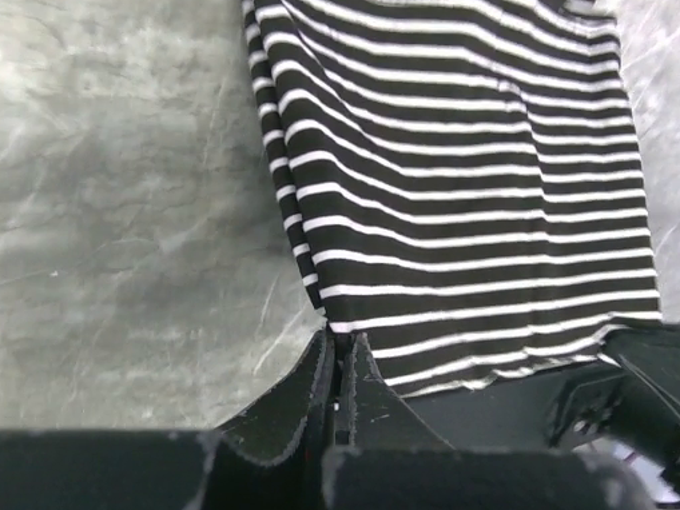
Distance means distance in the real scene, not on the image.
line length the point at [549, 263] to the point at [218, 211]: 6.1 inches.
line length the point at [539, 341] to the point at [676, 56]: 10.4 inches.
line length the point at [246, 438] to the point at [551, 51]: 10.5 inches.
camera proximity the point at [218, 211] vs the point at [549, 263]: The point at [218, 211].
